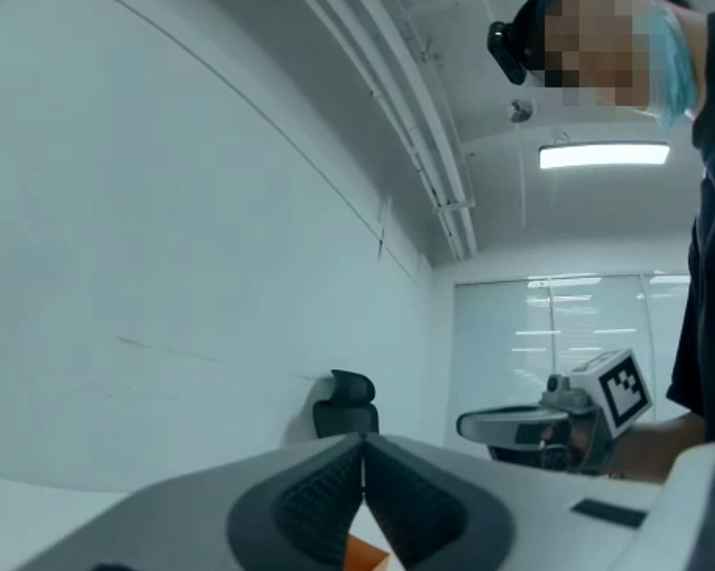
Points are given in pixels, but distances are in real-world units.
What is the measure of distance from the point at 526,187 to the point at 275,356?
3.379 metres

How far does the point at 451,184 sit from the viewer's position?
6.152ft

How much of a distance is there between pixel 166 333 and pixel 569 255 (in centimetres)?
337.2

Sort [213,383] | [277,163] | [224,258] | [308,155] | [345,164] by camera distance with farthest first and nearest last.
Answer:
[345,164] → [308,155] → [277,163] → [224,258] → [213,383]

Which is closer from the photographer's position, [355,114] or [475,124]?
[355,114]

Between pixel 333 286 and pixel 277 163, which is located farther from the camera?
pixel 333 286

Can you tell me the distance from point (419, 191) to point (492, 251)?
1.183m

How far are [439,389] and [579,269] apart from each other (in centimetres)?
206.9

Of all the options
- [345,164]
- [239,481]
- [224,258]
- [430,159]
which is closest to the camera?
[239,481]

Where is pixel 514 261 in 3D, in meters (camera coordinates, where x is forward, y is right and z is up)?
(2.444, 1.809, 0.325)

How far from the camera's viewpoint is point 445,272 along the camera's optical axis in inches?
111.62

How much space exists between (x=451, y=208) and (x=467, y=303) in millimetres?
1114

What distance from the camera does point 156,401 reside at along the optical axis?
0.522 meters

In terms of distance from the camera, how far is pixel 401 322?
6.569ft

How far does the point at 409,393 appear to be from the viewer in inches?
77.79

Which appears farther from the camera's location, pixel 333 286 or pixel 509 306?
pixel 509 306

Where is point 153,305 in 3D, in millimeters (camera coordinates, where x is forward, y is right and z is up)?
(578, -605, -39)

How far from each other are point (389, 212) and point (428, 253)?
1.073 meters

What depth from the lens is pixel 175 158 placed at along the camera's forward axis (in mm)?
664

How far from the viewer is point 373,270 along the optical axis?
1.706 metres

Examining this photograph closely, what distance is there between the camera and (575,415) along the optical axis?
0.143 metres

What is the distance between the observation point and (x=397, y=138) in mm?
2507

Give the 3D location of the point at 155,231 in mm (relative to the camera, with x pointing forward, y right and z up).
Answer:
(604, -618, 184)
